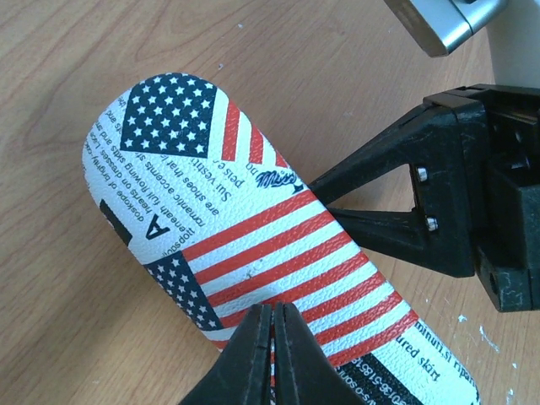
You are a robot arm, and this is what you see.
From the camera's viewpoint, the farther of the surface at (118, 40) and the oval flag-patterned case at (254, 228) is the surface at (118, 40).
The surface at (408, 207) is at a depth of 21.0cm.
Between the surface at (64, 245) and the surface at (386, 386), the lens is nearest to the surface at (386, 386).
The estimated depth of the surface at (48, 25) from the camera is 15.1cm.
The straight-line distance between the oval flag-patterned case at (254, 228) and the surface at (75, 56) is 12.8cm.
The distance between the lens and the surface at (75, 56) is 15.2cm.
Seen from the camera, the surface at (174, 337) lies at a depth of 13.4cm.
